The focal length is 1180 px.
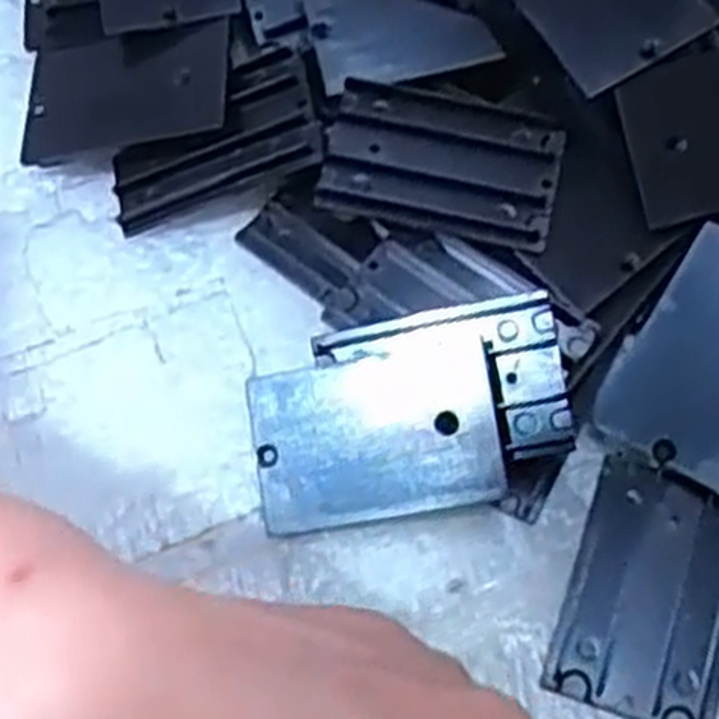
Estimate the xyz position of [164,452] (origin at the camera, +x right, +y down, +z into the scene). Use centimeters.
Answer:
(-4.5, 2.1, 27.3)

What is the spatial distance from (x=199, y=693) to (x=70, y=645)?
20 mm

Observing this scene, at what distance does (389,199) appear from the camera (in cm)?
28.0

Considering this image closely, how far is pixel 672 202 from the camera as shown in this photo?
0.28 metres

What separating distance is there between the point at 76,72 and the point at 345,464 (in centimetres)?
13.1

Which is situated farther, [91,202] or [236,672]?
[91,202]

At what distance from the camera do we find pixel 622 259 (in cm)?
27.8

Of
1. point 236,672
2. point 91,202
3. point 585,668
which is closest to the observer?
point 236,672

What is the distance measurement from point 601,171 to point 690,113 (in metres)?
0.02

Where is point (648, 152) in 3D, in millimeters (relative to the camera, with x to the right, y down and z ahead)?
(67, -48, 276)

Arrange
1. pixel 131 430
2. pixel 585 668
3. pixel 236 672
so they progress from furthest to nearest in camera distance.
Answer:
pixel 131 430
pixel 585 668
pixel 236 672

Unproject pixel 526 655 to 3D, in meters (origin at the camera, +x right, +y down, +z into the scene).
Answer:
(0.036, 0.064, 0.255)

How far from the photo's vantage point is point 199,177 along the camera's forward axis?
0.30 metres

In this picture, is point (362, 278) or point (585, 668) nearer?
point (585, 668)

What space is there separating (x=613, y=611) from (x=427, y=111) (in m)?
0.12

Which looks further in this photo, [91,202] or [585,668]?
[91,202]

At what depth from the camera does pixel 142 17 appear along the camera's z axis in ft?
1.01

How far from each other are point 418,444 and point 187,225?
8.6 cm

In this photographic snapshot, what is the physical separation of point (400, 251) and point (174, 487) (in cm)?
7.7

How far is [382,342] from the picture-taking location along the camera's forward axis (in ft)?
0.88

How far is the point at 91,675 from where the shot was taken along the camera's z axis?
0.17 meters

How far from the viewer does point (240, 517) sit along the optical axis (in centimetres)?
26.8

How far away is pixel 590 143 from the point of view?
28.3 cm
